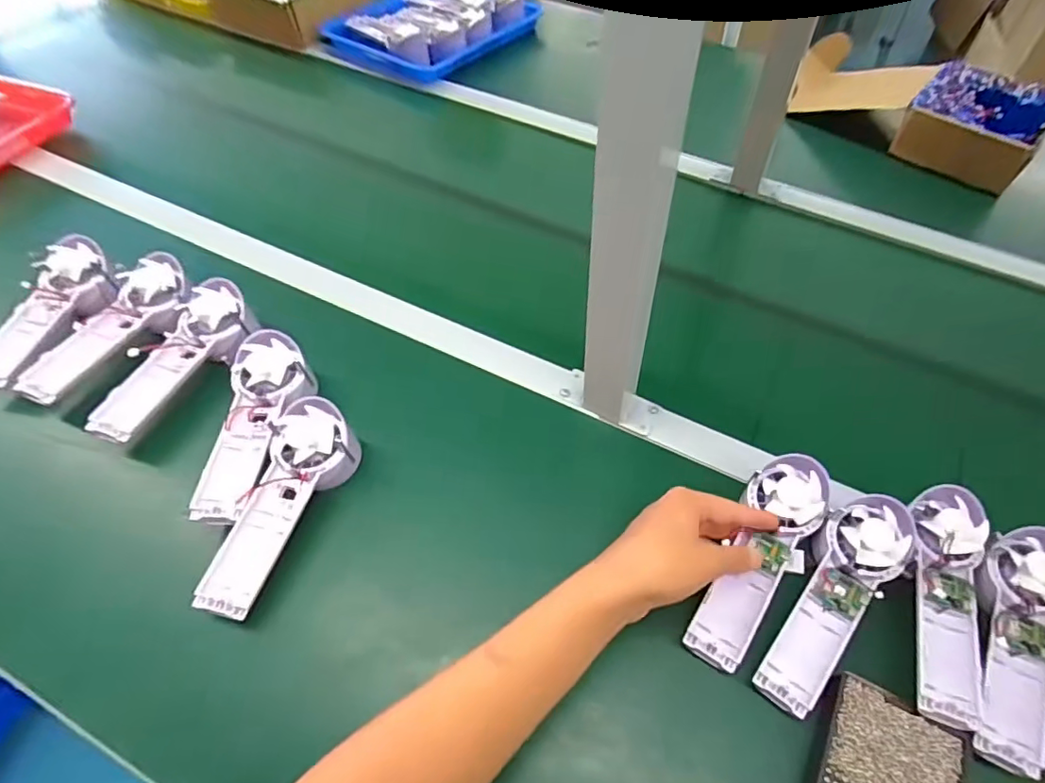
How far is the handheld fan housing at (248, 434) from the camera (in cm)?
47.2
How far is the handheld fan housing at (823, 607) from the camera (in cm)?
41.5
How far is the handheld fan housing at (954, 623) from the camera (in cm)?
40.6
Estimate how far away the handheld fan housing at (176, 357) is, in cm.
50.9
